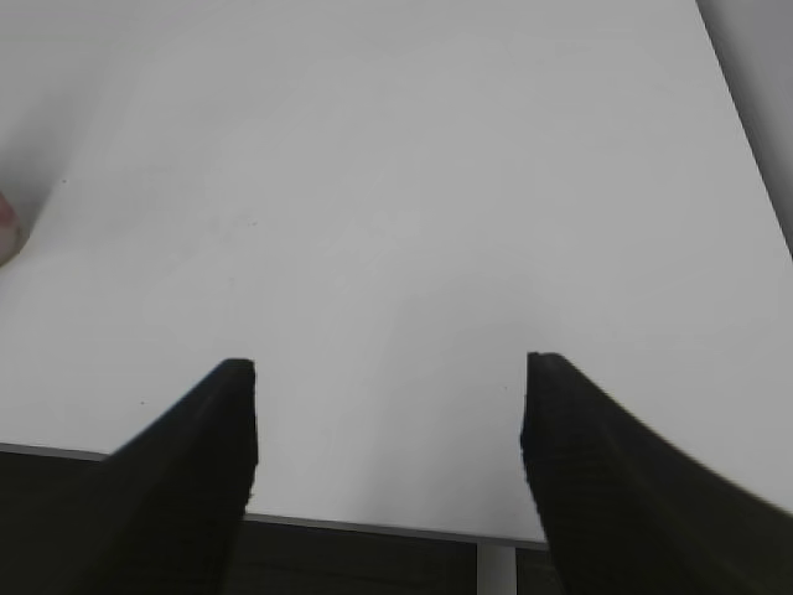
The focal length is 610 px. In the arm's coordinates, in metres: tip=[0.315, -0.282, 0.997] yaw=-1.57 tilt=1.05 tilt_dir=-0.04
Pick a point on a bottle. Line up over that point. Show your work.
Bottle: at (6, 223)
Spot straight below the gripper: (357, 594)
Offset right in the image ≈ -0.245 m
Offset up in the image ≈ 0.231 m
Image right, in the arm's axes = (cos(yaw), sin(yaw)) = (cos(-1.57), sin(-1.57)) = (0.001, -1.000)
Image up, in the arm's axes = (-sin(yaw), cos(yaw)) = (1.000, 0.001)
Move = offset right · image right + offset up · image up = -0.245 · (0.001, -1.000) + 0.231 · (1.000, 0.001) = (0.231, 0.245) m
Goal = tip + move = (0.315, -0.282) + (0.231, 0.245) = (0.546, -0.037) m
Length of the move = √(0.231² + 0.245²) = 0.337 m
Lined up before the move (within 0.02 m)? 0.337 ≥ 0.02, so no
